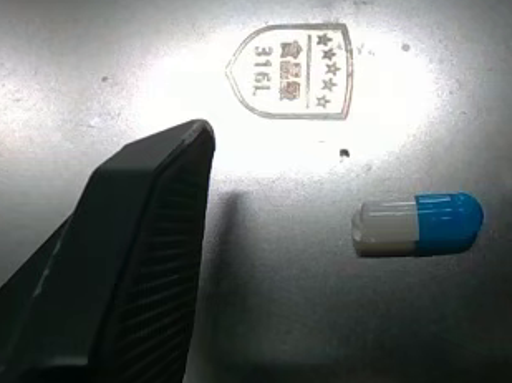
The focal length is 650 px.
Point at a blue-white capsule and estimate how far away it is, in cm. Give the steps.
Location: (423, 223)
Endpoints: (354, 229), (483, 221)
Span in the image = sqrt((483 - 354)**2 + (229 - 221)**2) = 129 px
True span ~ 2.2 cm
Depth = focal length * true span / span in the image = 650 * 2.2 / 129 = 11.1 cm
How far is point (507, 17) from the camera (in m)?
0.129
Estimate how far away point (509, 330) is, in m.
0.107
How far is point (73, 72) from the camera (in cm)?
12.6
